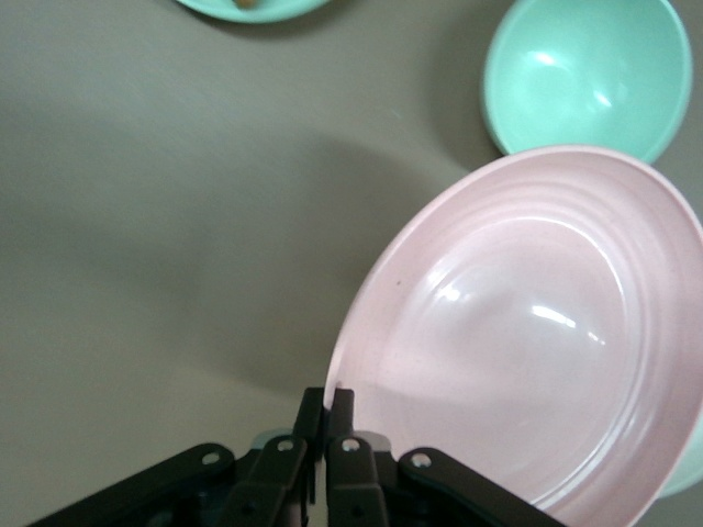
I'm trying to tell which is farther from the camera, point (24, 360) or point (510, 446). Return JSON.

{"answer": "point (24, 360)"}

I'm trying to tell which is farther from the camera, point (87, 126) or point (296, 505). Return JSON.

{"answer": "point (87, 126)"}

Need depth of point (600, 58) from the camera. (Unit: cm) No need to be exact. Return JSON.

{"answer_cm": 30}

What is the Euclidean distance between point (296, 505) and point (510, 446), in cm? No need to be exact. Return JSON.

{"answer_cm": 13}

